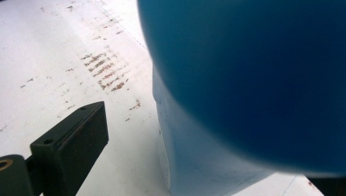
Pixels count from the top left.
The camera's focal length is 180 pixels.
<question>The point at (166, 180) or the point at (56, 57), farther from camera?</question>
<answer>the point at (56, 57)</answer>
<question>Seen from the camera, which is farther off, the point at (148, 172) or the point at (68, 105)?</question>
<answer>the point at (68, 105)</answer>
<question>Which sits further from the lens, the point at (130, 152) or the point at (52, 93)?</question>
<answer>the point at (52, 93)</answer>
